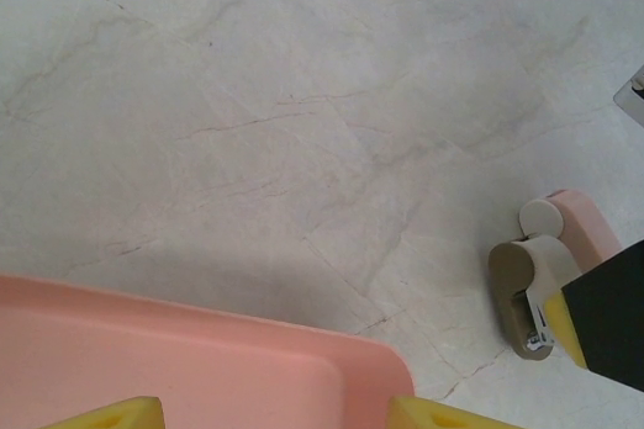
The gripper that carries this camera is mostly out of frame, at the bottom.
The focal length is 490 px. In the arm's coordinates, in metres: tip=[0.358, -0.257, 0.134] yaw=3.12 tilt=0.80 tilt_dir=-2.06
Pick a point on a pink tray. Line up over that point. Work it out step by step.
Pink tray: pixel (274, 404)
Going straight down, the gripper lands at: (156, 391)
Offset right in the image ≈ 0.050 m
Offset up in the image ≈ -0.008 m
Image right, in the arm's axes = (cos(yaw), sin(yaw)) = (cos(3.12), sin(3.12)) = (-1.000, 0.022)
Image up, in the arm's axes = (-sin(yaw), cos(yaw)) = (-0.022, -1.000)
Move = offset right * image right + offset up * image up = 0.050 * (-1.000, 0.022) + (-0.008) * (-0.022, -1.000) = (-0.050, 0.009) m
New position = tip + move = (0.358, -0.257) + (-0.050, 0.009) = (0.308, -0.248) m
Length of the move = sqrt((-0.050)^2 + 0.009^2) = 0.051 m
Lined up to begin with (within 0.02 m)? 0.051 >= 0.02, so no
